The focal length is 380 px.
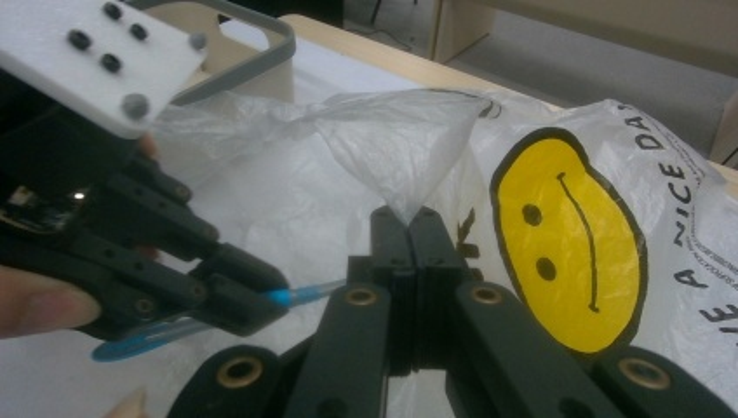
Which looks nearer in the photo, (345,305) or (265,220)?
(345,305)

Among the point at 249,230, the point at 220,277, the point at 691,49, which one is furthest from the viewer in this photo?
the point at 691,49

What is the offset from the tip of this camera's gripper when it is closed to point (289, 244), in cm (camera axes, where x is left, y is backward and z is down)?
(6.8, -17.2, 2.0)

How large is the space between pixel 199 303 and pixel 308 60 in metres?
0.409

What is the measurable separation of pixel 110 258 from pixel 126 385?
13.7 centimetres

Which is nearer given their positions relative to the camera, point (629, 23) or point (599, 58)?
point (629, 23)

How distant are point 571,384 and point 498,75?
199.6cm

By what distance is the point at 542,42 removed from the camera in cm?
208.0

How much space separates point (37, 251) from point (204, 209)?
193 millimetres

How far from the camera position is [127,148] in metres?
0.104

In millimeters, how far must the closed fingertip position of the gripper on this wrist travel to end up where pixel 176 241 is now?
109

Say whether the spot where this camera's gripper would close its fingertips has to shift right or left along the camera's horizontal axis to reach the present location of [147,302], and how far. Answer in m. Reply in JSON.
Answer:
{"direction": "left", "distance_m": 0.086}

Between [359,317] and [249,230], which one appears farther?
[249,230]

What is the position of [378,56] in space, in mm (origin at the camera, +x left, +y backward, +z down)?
(-14, -525, -212)

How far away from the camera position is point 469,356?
0.061 metres

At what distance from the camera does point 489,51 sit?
6.540 feet

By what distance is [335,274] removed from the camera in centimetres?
26.8

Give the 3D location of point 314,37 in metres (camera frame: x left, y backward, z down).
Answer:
(0.081, -0.563, -0.256)

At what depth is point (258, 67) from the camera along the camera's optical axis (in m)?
0.311

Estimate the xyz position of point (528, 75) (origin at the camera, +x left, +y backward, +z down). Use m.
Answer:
(-0.782, -1.845, -0.652)

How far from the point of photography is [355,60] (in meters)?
0.489

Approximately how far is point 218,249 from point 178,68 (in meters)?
0.097

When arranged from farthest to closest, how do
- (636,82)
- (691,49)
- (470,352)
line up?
(636,82) → (691,49) → (470,352)

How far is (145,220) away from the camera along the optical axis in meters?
0.156

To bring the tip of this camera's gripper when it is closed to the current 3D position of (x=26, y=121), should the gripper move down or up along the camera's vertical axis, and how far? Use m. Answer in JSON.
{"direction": "up", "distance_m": 0.028}

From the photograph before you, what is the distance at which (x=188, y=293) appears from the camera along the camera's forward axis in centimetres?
14.5
